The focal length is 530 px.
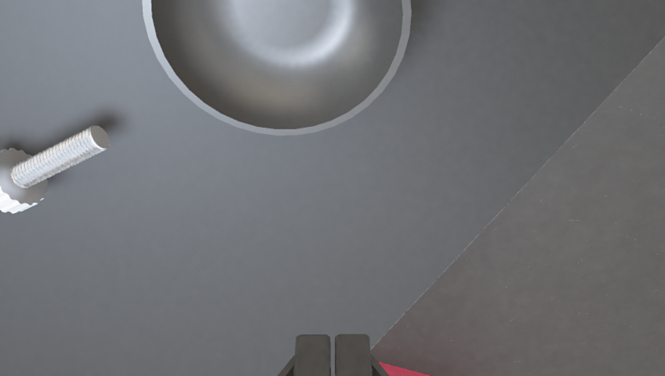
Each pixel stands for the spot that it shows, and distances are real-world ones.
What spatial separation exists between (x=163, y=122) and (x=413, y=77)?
11.7 centimetres

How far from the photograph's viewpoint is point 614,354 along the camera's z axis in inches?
69.77

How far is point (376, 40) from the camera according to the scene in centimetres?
20.7

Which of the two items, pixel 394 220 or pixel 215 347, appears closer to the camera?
pixel 394 220

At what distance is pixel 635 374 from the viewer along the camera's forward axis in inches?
73.10

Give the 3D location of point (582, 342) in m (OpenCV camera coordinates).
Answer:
(0.814, 0.505, 1.725)

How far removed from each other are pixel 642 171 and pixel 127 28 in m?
1.33

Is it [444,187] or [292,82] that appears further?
[444,187]

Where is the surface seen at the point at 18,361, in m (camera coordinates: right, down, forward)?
(-0.221, 0.122, 0.372)

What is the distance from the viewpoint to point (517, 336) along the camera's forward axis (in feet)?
5.57

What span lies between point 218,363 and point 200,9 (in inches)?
10.29

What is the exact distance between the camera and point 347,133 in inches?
9.93

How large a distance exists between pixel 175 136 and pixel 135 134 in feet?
0.06

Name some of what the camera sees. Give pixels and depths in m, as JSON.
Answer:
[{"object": "bolt", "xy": [42, 166], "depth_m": 0.239}, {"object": "bowl", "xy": [279, 57], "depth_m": 0.222}]

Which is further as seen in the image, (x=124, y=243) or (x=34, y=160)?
(x=124, y=243)

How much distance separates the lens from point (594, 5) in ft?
0.70

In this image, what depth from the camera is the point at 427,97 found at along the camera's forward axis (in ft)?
0.79

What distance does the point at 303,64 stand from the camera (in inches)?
8.79
